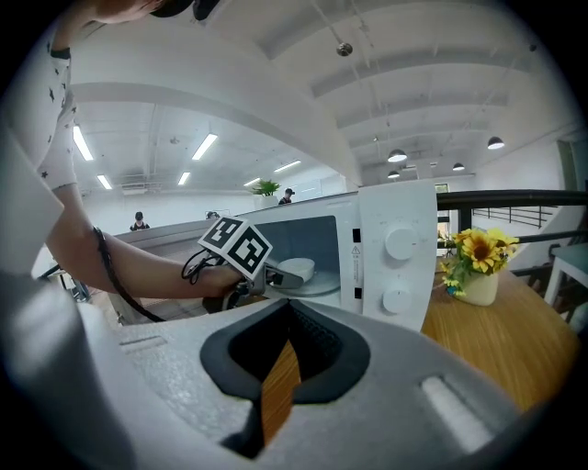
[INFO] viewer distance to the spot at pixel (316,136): 242 cm.
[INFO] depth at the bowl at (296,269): 35 cm.
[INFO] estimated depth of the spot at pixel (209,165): 404 cm.
